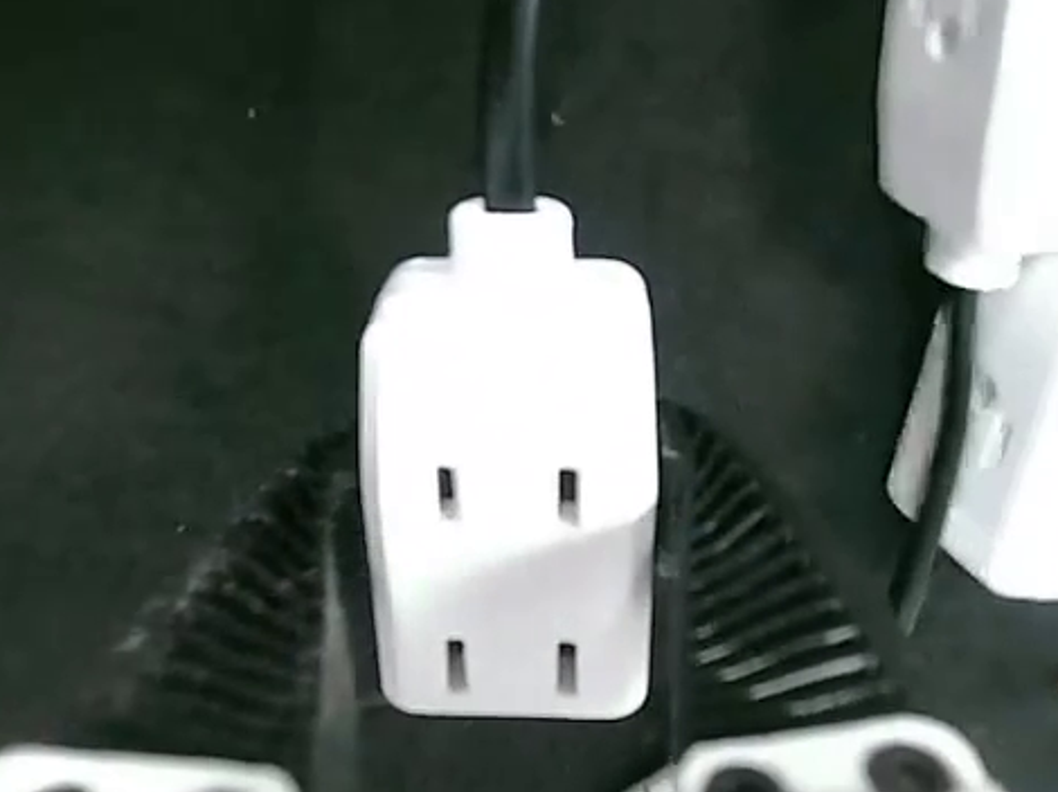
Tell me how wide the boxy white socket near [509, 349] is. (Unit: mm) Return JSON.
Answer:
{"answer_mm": 31}
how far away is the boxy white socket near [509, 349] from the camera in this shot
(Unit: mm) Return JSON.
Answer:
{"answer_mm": 104}
